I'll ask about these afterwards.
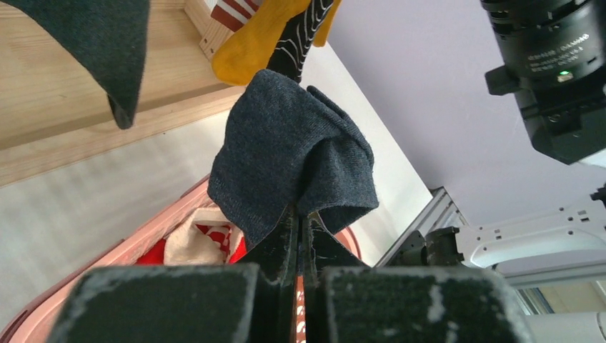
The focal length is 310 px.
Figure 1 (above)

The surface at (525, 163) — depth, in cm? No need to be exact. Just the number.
70
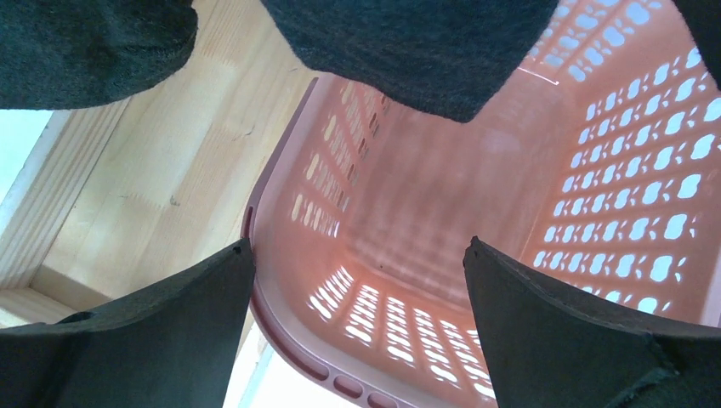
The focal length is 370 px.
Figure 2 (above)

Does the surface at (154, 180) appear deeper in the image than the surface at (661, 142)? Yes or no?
yes
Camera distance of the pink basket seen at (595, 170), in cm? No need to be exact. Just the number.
28
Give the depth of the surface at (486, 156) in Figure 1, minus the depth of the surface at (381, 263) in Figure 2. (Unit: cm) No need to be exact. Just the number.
43
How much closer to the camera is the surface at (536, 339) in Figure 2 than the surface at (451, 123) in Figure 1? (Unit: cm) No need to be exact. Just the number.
68
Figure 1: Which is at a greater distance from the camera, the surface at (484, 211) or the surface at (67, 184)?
surface at (484, 211)
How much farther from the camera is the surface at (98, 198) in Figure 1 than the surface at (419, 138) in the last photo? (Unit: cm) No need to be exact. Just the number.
5
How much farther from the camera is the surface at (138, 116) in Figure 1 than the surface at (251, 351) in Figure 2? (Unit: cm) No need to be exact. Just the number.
11
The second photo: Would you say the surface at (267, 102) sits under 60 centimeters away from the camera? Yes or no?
yes
